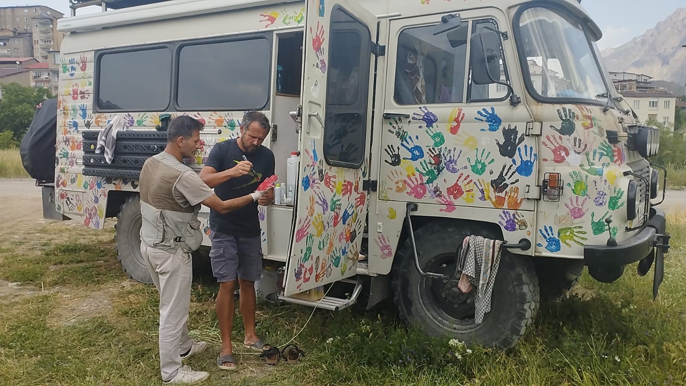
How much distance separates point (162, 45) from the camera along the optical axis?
5.37 m

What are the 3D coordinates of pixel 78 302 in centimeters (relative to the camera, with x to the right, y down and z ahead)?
(-260, 108, 523)

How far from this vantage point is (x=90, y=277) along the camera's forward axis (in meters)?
6.03

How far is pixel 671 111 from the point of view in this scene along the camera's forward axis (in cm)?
5438

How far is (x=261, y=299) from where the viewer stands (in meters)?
5.00

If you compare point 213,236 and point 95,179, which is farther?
point 95,179

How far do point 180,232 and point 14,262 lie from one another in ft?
14.4

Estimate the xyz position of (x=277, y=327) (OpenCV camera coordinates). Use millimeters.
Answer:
(-551, 1139, 4500)

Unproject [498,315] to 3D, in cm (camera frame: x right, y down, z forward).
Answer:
(115, 91, 394)

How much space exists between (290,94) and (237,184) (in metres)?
1.37

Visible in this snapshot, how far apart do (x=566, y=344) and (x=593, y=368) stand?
0.25 m

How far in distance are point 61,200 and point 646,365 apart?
595 centimetres

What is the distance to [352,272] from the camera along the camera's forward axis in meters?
4.35

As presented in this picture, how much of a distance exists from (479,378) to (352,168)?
1.75 meters

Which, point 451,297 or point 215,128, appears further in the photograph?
point 215,128

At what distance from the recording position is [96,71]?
5859 mm

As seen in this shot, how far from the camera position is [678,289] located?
5.25 m

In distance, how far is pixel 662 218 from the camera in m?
4.25

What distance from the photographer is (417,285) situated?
424 cm

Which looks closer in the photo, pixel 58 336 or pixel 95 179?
pixel 58 336

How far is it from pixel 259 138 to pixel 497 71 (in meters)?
1.73
